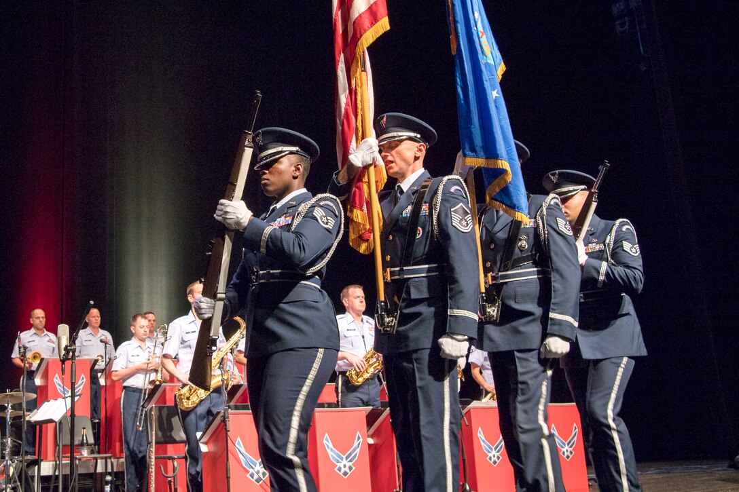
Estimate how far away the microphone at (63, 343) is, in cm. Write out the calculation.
Edges: (63, 324), (63, 359)
Physical size across the view ≈ 27.9 cm
Size in the image = 359 − 324 = 35 px
Focal length ≈ 750 px
Depth = focal length × physical size ÷ size in the image = 750 × 27.9 ÷ 35 = 597.9 cm
